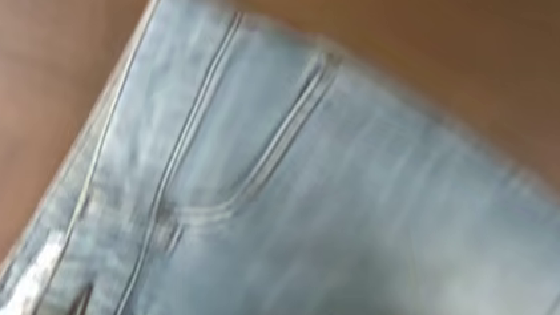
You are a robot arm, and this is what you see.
Estimate how far from the lens the point at (153, 226) is. [cm]
Answer:
22.1 cm, roughly.
Compared with the point at (177, 113), is the point at (544, 73) farther from the camera?
Answer:
yes
Distance of the point at (413, 257) from the lens? [cm]
Answer:
Its depth is about 27.7 cm.
In this picture, how far from the camera is the point at (257, 13)? [cm]
Answer:
The point at (257, 13) sits about 23.3 cm away.
